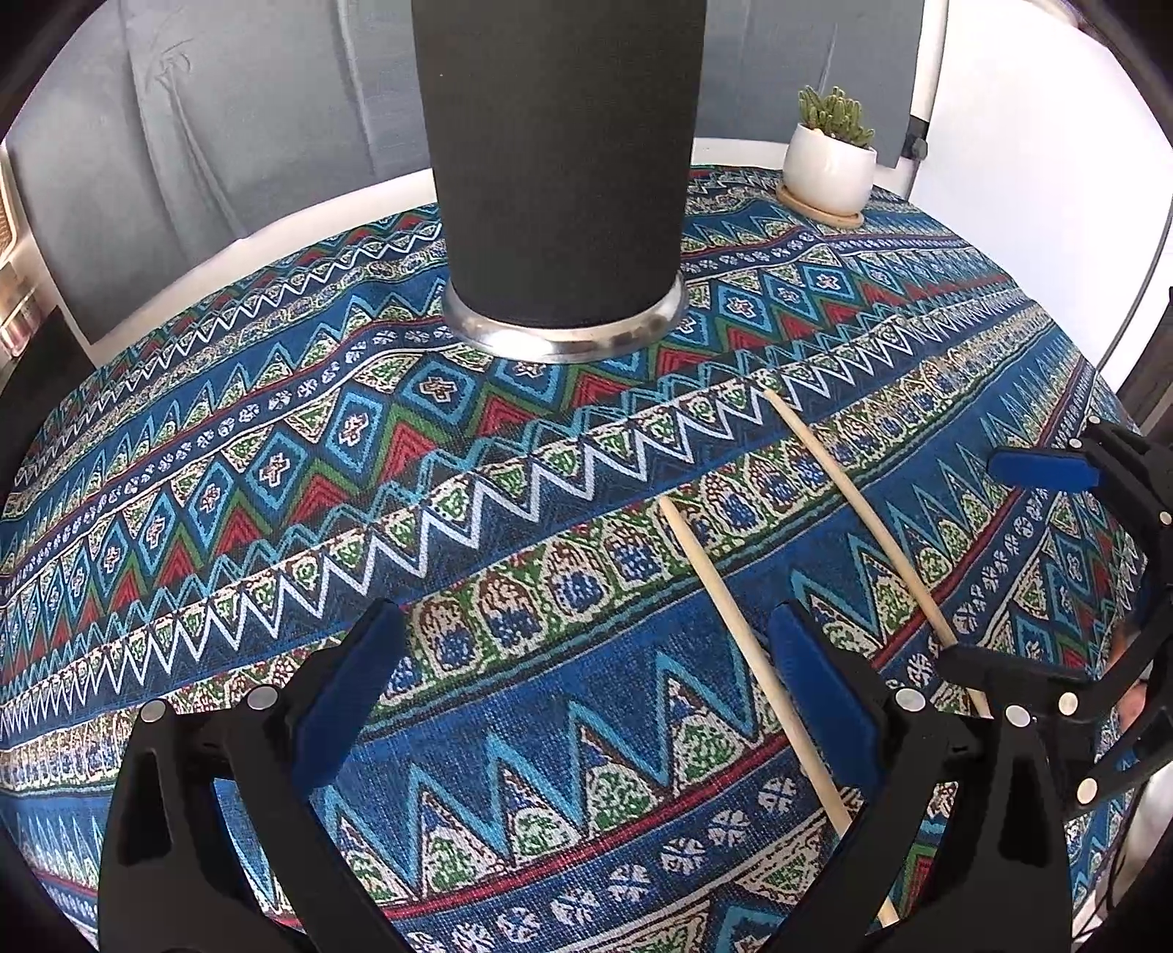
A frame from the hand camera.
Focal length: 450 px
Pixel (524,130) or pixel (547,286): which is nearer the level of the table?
Pixel (547,286)
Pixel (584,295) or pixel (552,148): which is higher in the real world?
Pixel (552,148)
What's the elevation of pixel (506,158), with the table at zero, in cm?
7.8 centimetres
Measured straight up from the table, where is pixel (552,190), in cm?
6.6 centimetres
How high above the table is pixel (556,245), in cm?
4.5 centimetres
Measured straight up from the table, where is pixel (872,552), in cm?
0.0 centimetres
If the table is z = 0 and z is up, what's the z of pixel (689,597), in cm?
0.0 centimetres
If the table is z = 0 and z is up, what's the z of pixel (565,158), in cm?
7.8 centimetres
